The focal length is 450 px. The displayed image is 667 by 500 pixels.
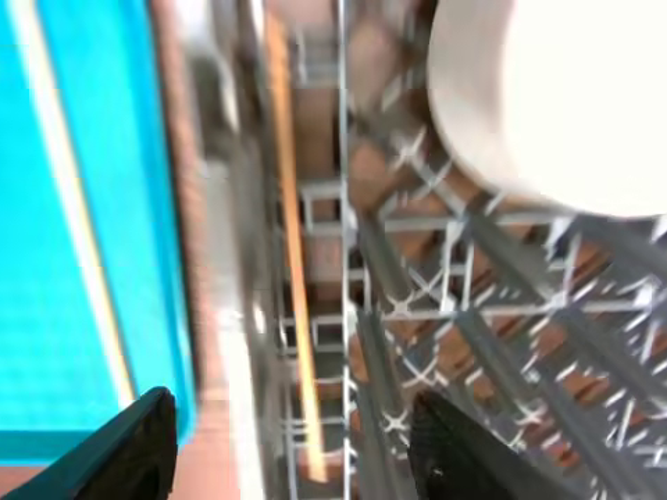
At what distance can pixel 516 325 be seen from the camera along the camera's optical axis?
0.848ft

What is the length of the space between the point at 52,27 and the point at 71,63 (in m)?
0.02

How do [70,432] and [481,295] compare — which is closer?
[481,295]

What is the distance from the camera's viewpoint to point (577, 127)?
13.7 centimetres

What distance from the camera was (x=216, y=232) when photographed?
0.13 m

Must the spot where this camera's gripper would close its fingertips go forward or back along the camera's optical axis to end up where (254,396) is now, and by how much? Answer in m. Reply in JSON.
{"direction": "forward", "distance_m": 0.066}

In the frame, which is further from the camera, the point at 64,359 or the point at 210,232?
the point at 64,359

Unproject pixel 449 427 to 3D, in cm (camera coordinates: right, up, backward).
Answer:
(1.9, -2.9, -7.7)

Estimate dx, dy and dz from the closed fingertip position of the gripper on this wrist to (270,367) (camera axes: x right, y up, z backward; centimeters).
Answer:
(-2.0, -1.8, -10.7)

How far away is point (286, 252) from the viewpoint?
216mm

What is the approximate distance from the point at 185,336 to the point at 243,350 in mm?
118

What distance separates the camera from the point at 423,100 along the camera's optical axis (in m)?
0.21

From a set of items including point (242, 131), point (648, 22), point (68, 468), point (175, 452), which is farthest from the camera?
point (242, 131)

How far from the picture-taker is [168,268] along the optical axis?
24.0 cm

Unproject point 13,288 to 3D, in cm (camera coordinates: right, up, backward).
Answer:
(-18.2, -2.2, -23.9)

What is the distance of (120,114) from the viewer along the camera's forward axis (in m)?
0.21

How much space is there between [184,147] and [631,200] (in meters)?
0.18

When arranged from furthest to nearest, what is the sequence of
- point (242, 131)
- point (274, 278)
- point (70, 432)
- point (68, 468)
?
point (70, 432)
point (274, 278)
point (242, 131)
point (68, 468)

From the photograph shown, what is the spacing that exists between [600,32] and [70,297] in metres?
0.27

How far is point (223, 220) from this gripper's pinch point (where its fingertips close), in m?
0.06

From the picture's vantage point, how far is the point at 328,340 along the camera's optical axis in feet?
0.82

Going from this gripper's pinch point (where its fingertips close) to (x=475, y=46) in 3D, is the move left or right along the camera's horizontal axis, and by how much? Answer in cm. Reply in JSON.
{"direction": "right", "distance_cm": 5.2}

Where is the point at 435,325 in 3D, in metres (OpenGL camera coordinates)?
(0.056, -0.042, -0.256)

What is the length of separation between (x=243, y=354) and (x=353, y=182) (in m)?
0.11

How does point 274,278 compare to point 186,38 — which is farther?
point 274,278

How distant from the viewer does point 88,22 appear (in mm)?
192

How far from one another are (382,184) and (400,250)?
3.8 cm
